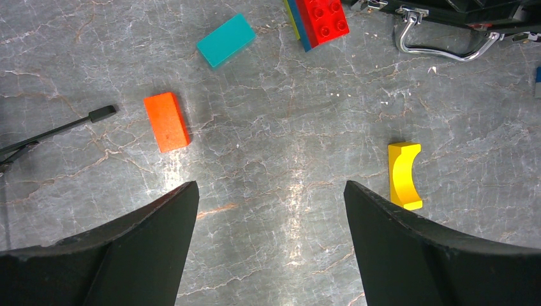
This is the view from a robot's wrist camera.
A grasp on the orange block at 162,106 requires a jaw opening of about 0.028 m.
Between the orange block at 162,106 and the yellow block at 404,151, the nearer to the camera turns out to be the orange block.
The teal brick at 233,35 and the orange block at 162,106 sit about 0.091 m from each other.
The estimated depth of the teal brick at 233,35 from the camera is 0.248 m.
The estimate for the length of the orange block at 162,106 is 0.050 m.
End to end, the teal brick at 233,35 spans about 0.050 m.
